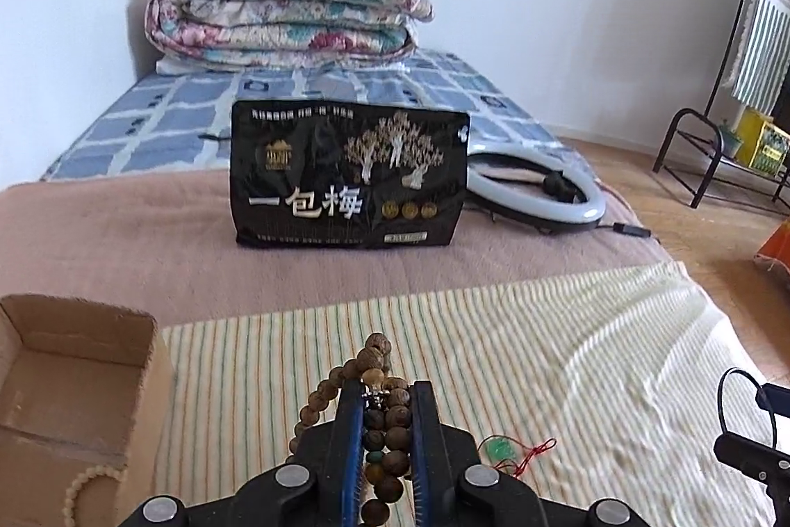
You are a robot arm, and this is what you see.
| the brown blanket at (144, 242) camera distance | 413 mm. |
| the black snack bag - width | 145 mm. |
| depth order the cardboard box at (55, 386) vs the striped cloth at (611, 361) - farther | The striped cloth. |
